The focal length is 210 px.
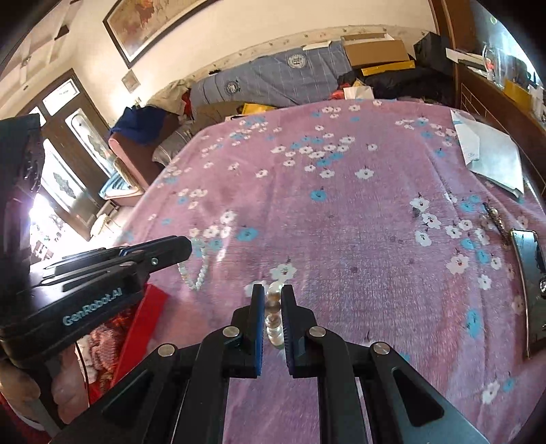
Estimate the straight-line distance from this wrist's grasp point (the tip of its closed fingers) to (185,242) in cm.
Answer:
7.5

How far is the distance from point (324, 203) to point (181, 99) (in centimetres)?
204.1

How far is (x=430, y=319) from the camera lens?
0.14 m

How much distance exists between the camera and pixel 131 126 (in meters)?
1.25

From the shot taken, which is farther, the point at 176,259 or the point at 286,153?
the point at 286,153

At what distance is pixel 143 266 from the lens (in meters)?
0.10

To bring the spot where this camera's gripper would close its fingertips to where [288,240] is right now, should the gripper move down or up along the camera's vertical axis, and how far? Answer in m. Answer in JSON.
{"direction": "up", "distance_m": 0.031}

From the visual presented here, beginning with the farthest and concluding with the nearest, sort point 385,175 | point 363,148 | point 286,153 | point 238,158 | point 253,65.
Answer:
1. point 253,65
2. point 238,158
3. point 286,153
4. point 363,148
5. point 385,175

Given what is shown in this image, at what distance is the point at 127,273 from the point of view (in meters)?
0.08

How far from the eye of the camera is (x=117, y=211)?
251.6 centimetres

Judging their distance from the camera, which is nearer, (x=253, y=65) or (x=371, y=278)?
(x=371, y=278)

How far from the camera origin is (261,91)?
1283 mm

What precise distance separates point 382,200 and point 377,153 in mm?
106

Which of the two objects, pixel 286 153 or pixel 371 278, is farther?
pixel 286 153

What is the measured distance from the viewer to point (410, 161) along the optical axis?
9.83 inches

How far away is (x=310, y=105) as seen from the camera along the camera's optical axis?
0.46 m

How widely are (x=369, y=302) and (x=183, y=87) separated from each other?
2.24m

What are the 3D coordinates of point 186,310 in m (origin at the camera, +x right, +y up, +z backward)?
(-0.103, -0.092, -0.232)

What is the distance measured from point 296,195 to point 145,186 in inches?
73.91

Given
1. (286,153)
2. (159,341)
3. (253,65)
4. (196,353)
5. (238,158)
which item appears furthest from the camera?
(253,65)

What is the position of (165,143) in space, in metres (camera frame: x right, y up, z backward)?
(-0.899, 0.790, -1.516)

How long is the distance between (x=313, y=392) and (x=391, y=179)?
26.8cm

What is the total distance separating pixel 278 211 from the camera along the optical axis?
0.28 metres

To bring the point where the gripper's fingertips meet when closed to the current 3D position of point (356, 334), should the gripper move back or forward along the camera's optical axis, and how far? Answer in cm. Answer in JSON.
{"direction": "forward", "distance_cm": 3.0}

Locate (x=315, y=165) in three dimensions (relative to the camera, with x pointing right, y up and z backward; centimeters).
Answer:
(7.1, 11.1, -31.2)

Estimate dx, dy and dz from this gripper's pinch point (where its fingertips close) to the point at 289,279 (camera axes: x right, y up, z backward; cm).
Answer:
(1.9, -0.9, -8.6)

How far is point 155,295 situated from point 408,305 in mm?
289
